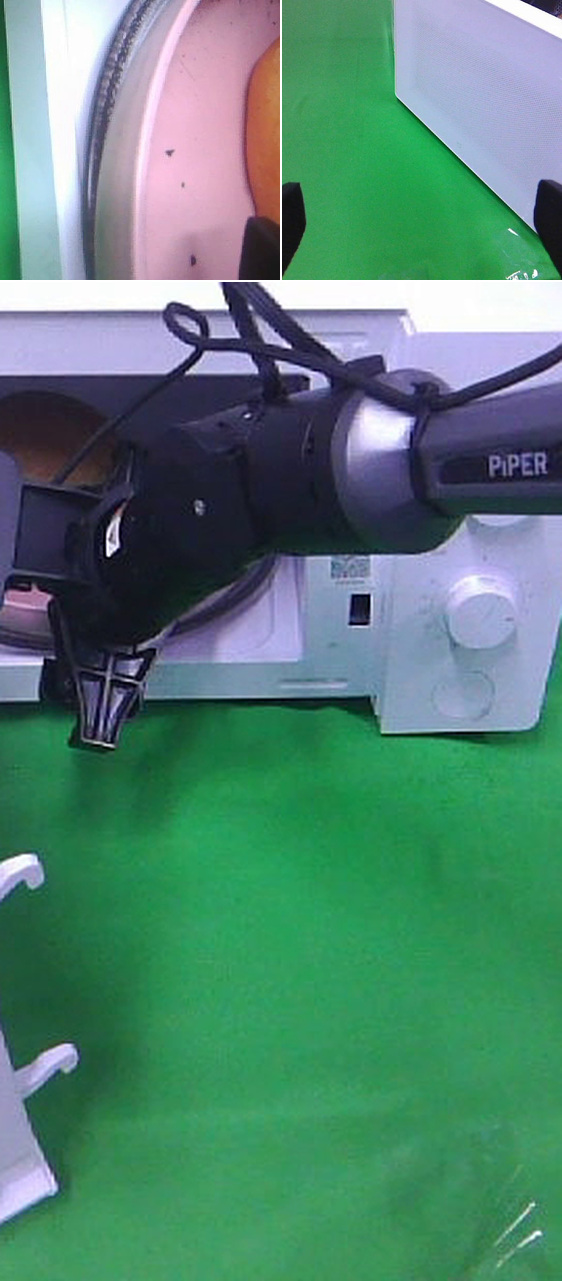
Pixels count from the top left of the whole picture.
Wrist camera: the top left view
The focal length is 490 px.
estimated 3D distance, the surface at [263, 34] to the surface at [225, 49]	22 millimeters
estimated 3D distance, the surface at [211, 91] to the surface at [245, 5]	38 millimeters
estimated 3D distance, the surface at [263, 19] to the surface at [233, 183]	65 millimeters
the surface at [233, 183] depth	171 millimeters
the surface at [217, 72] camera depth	173 millimeters
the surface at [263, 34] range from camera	189 millimeters
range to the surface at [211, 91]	170 millimeters
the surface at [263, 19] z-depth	189 millimeters
